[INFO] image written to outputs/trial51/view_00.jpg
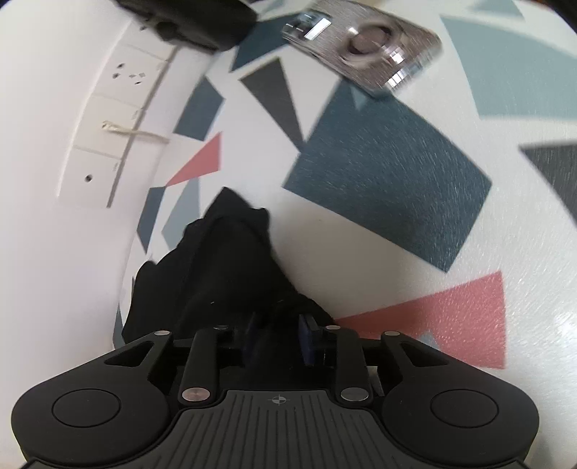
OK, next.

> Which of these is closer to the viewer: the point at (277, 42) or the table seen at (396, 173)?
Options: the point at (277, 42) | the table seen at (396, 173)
the table seen at (396, 173)
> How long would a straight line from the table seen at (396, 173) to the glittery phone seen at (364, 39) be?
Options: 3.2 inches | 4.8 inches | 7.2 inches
4.8 inches
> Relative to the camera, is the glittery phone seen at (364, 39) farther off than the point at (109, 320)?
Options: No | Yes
No
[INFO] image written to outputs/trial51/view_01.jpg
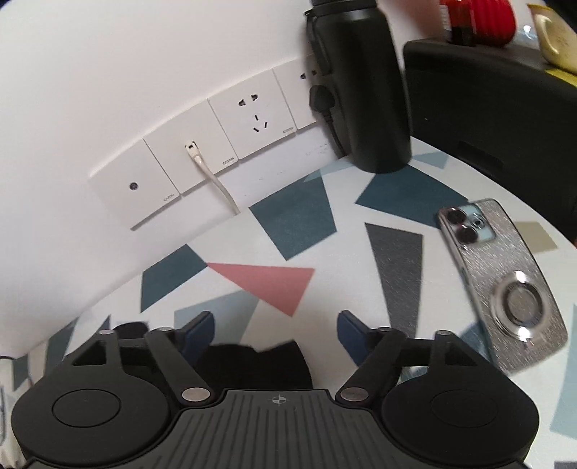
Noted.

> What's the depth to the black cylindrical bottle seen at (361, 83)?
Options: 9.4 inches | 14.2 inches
9.4 inches
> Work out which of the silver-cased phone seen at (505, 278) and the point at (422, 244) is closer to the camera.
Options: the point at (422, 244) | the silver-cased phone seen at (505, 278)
the silver-cased phone seen at (505, 278)
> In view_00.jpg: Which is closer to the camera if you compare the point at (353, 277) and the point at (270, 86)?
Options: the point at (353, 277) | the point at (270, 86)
the point at (353, 277)
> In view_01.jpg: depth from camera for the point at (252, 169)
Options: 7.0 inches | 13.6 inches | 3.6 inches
13.6 inches
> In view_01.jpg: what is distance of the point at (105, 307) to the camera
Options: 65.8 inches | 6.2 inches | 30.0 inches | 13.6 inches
13.6 inches
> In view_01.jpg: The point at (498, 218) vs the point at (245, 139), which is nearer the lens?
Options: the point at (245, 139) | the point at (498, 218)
the point at (498, 218)
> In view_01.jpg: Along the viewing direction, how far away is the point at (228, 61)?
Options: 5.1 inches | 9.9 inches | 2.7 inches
9.9 inches
